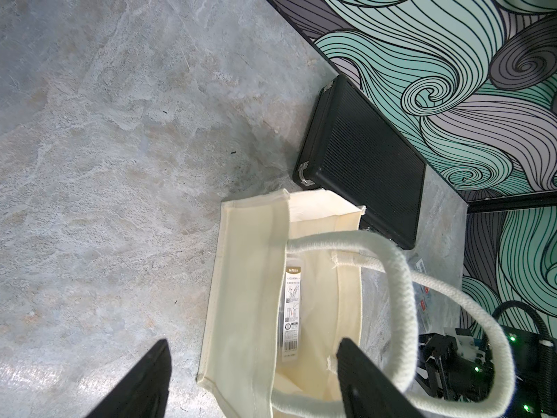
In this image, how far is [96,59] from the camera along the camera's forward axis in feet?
0.926

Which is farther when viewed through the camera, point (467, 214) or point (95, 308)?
point (467, 214)

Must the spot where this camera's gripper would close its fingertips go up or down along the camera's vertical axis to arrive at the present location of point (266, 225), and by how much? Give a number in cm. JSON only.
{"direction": "up", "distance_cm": 3.5}

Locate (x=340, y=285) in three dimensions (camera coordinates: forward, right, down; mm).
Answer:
(303, 76, 90)

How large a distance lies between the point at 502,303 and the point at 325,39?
0.845m

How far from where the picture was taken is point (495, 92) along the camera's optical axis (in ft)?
1.849

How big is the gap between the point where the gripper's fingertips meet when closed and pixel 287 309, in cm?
22.7

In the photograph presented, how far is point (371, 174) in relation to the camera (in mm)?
471

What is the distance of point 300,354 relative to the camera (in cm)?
31.0

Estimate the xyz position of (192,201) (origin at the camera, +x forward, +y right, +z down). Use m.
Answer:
(0.332, -0.127, -0.010)

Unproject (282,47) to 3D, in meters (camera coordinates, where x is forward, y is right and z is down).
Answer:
(0.466, 0.005, -0.295)

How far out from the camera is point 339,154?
0.427 metres

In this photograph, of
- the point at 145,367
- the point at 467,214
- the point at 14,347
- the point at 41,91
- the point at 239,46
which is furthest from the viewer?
the point at 467,214

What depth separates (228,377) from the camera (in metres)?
0.251

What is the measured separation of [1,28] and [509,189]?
1.178 metres

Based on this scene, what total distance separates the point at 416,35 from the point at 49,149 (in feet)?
2.107

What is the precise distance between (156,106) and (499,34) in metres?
0.608

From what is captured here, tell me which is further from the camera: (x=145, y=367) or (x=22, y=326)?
(x=22, y=326)

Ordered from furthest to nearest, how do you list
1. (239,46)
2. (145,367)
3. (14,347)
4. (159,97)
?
1. (239,46)
2. (159,97)
3. (14,347)
4. (145,367)

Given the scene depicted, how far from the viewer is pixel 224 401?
0.829 feet

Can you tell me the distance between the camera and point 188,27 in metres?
0.361

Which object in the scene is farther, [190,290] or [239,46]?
[239,46]

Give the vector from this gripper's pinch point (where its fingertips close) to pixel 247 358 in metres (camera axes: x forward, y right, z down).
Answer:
(0.134, -0.021, 0.087)

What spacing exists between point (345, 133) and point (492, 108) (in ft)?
1.338

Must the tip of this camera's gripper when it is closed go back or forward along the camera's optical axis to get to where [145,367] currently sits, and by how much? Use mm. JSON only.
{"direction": "back", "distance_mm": 22}

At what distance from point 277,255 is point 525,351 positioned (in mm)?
430

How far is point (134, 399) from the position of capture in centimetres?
6.1
